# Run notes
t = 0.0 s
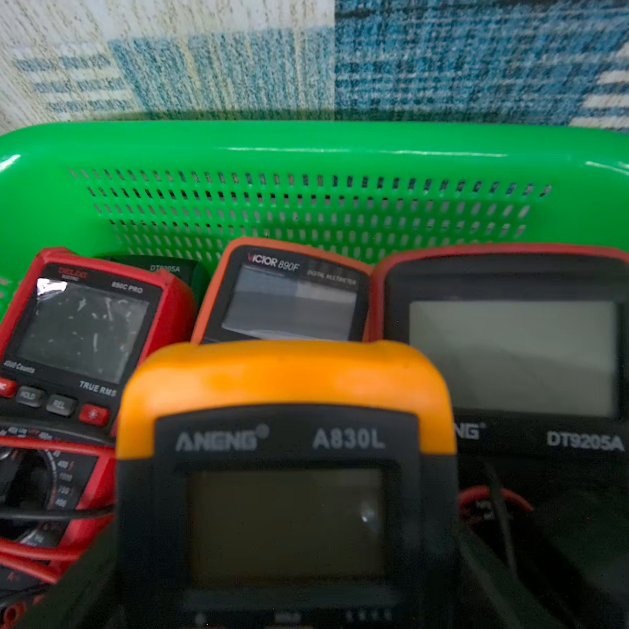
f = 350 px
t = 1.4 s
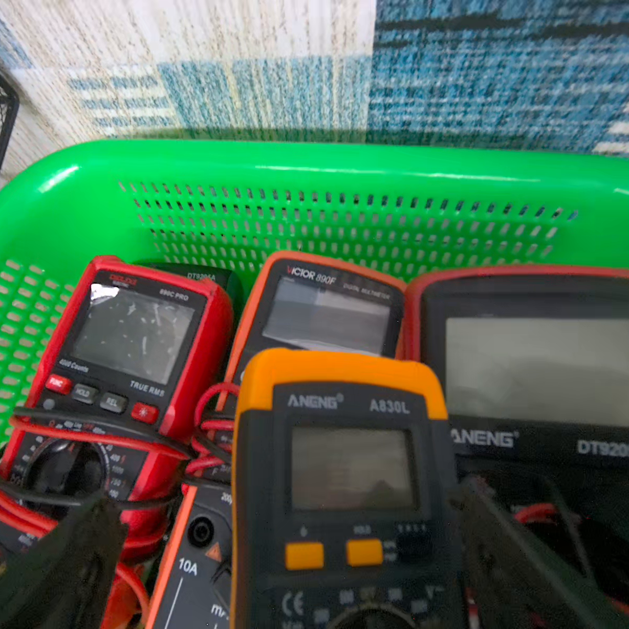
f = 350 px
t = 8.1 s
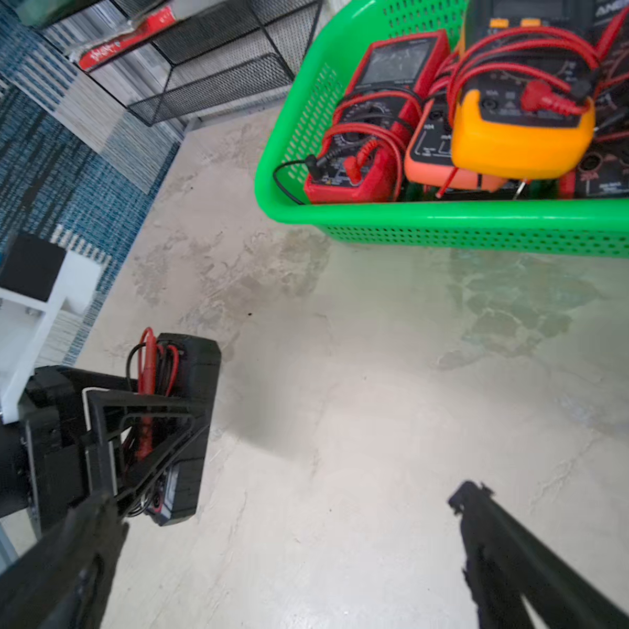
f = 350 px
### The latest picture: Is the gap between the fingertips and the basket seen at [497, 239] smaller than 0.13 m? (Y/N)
N.

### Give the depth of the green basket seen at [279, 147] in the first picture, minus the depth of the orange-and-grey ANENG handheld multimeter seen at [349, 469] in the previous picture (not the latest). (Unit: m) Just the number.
0.062

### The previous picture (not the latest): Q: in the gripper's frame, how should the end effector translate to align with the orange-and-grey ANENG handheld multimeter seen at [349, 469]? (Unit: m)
right by 0.018 / up by 0.002

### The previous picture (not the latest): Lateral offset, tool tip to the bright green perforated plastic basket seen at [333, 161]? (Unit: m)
right by 0.022

